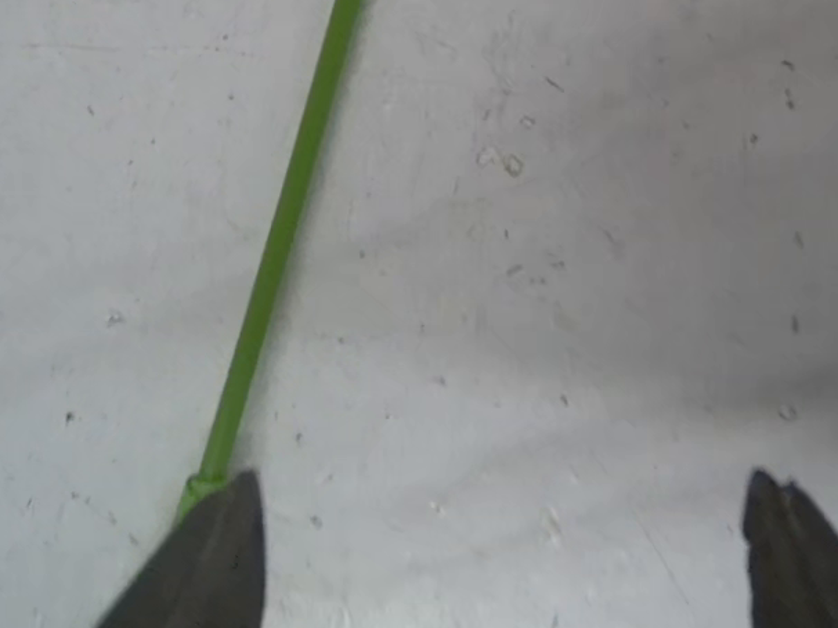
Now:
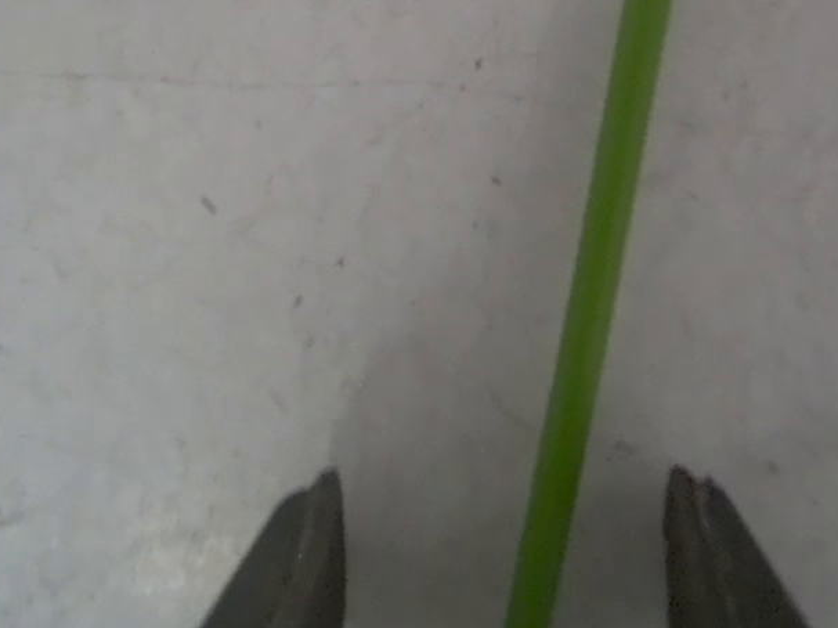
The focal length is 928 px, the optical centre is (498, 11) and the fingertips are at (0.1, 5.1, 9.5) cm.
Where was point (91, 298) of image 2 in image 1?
[32, 160]
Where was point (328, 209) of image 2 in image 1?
[148, 113]
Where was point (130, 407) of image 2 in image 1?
[46, 218]
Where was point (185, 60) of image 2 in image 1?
[85, 36]
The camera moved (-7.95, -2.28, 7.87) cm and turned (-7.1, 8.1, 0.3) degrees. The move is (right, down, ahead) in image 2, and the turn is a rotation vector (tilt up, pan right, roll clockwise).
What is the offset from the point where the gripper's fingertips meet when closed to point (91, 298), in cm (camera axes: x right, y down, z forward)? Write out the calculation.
In image 1: (32, 160)
Lens distortion: small
Without the rotation = (32, 160) rotated by (7.1, -8.1, -0.3) degrees = (-138, 54)
Parallax in y = 54 - 298 = -244 px
Pixels from centre = 54 - 11 = 43 px
Depth = (focal length × move down - pixels from centre × move ahead) / parallax = (928 × (-2.28) - 43 × 7.87) / (-244) = (-2115.84 - 338.41) / (-244) = -2454.25 / (-244) = 10.1 cm
Right of the camera ≈ -4.4 cm
Down from the camera ≈ 2.9 cm
Offset = (right, down, depth) - fingertips = (-4.4, 2.9, 10.1) - (0.1, 5.1, 9.5) = (-4.5, -2.2, 0.6) cm
Between the fingers? maybe
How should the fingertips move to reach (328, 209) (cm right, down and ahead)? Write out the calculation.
In image 1: (148, 113)
Lens distortion: small
Without the rotation = (148, 113) rotated by (7.1, -8.1, -0.3) degrees = (-8, 3)
Parallax in x = -8 - 328 = -336 px
Pixels from centre = -8 - 498 = -506 px
Depth = (focal length × move right - pixels from centre × move ahead) / parallax = (928 × (-7.95) - (-506) × 7.87) / (-336) = (-7377.6 - (-3982.22)) / (-336) = -3395.38 / (-336) = 10.1 cm
Right of the camera ≈ -1.8 cm
Down from the camera ≈ 2.0 cm
Offset = (right, down, depth) - fingertips = (-1.8, 2.0, 10.1) - (0.1, 5.1, 9.5) = (-1.9, -3.1, 0.6) cm
Between the fingers? no
